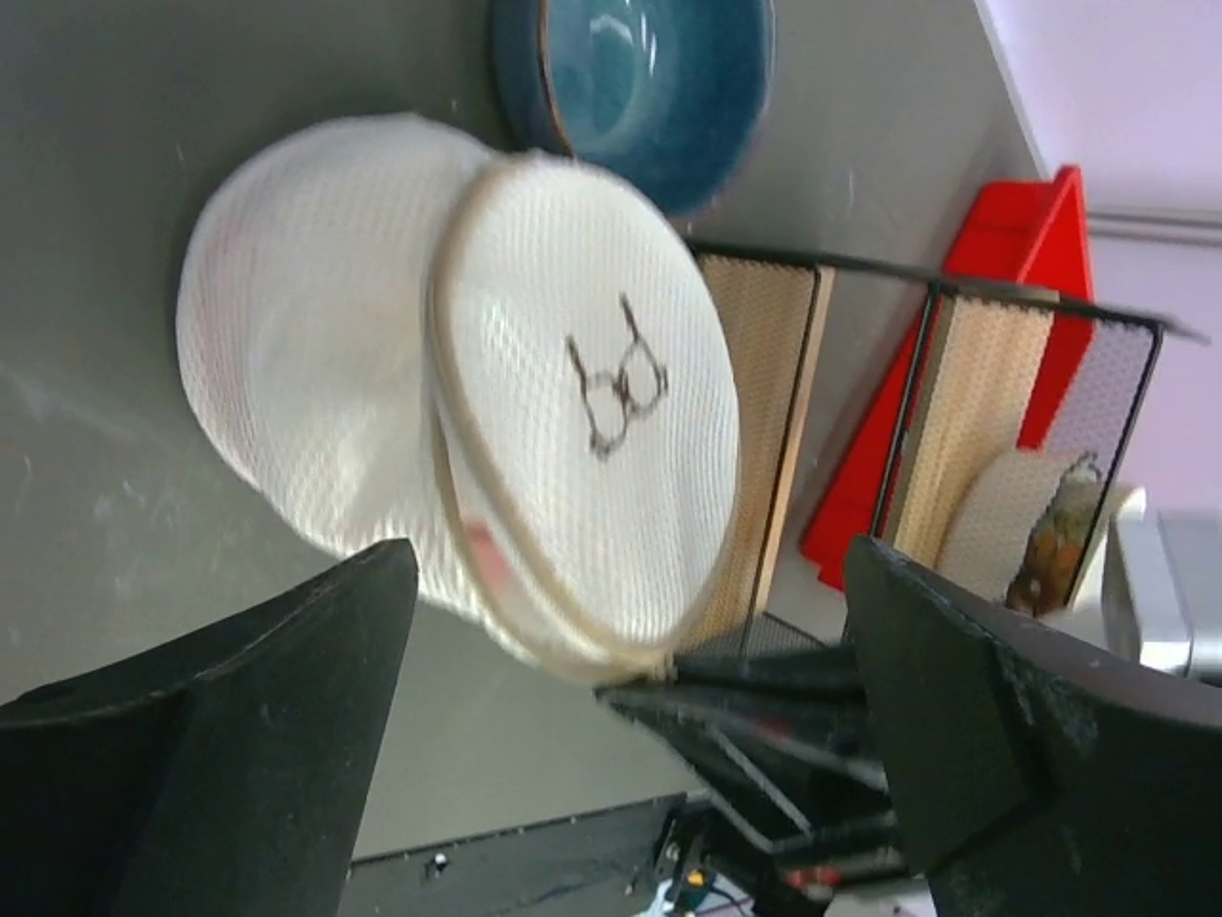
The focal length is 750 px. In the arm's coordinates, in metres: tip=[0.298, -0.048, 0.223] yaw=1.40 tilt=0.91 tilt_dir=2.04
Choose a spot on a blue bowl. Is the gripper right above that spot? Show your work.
Blue bowl: pixel (632, 79)
Where the gripper would land: (458, 475)
Offset right in the picture ≈ 0.203 m
Offset up in the picture ≈ 0.111 m
Picture right, in the arm's axes = (cos(yaw), sin(yaw)) = (cos(1.40), sin(1.40)) = (0.170, 0.985)
Picture up, in the arm's axes = (-sin(yaw), cos(yaw)) = (-0.985, 0.170)
Move = offset right × picture right + offset up × picture up = 0.203 × (0.170, 0.985) + 0.111 × (-0.985, 0.170) = (-0.075, 0.219) m
Goal = tip + move = (0.298, -0.048) + (-0.075, 0.219) = (0.223, 0.171) m
Length of the move = √((-0.075)² + 0.219²) = 0.231 m
Lined up (within 0.02 m)? 0.231 ≥ 0.02, so no
